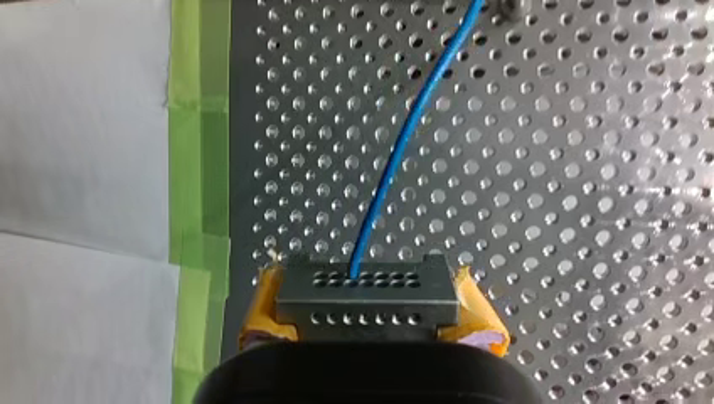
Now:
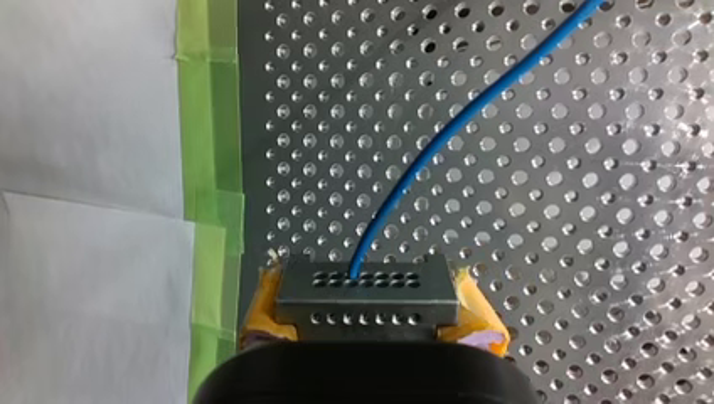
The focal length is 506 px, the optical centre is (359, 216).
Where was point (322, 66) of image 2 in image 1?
[310, 118]
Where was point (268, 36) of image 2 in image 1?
[258, 88]
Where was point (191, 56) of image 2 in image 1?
[182, 104]
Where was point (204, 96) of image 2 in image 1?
[194, 143]
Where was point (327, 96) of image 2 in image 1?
[314, 147]
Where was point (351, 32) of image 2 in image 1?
[338, 87]
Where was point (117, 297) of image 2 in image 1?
[98, 338]
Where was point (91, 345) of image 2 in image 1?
[70, 387]
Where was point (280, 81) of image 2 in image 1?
[269, 131]
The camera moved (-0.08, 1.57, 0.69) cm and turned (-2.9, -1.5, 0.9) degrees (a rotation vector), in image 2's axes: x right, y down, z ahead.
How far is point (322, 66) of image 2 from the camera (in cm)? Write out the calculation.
In image 1: (310, 118)
Lens distortion: small
Corrected for the turn = (310, 118) rotated by (2.9, 1.5, -0.9) degrees = (321, 92)
Shift in y = 92 − 66 = 26 px
Pixels from centre = 92 − 216 = -124 px
Depth = (focal length × move down − pixels from centre × move ahead) ÷ shift = (506 × 1.57 − (-124) × 0.69) ÷ 26 = (794.42 − (-85.56)) ÷ 26 = 879.98 ÷ 26 = 33.8 cm
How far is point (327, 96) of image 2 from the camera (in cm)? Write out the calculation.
In image 1: (314, 147)
Lens distortion: small
Corrected for the turn = (314, 147) rotated by (2.9, 1.5, -0.9) degrees = (326, 121)
Shift in y = 121 − 96 = 25 px
Pixels from centre = 121 − 216 = -95 px
Depth = (focal length × move down − pixels from centre × move ahead) ÷ shift = (506 × 1.57 − (-95) × 0.69) ÷ 25 = (794.42 − (-65.55)) ÷ 25 = 859.97 ÷ 25 = 34.4 cm
